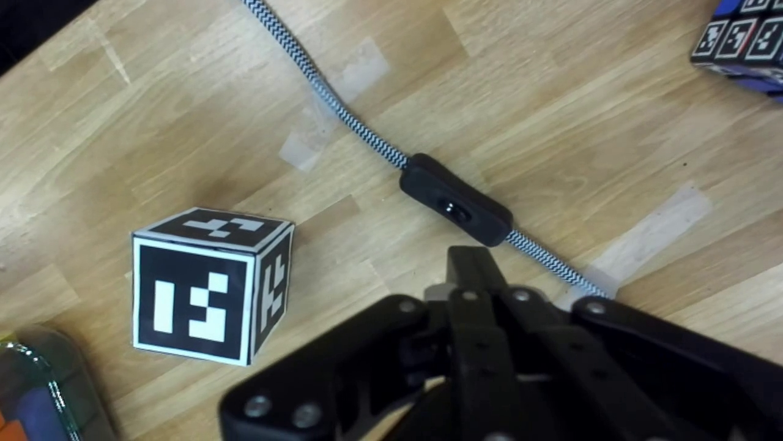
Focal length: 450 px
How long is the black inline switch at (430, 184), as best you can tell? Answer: 58 millimeters.
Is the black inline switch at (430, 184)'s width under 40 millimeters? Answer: Yes.
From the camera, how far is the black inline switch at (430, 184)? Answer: 209 millimeters.
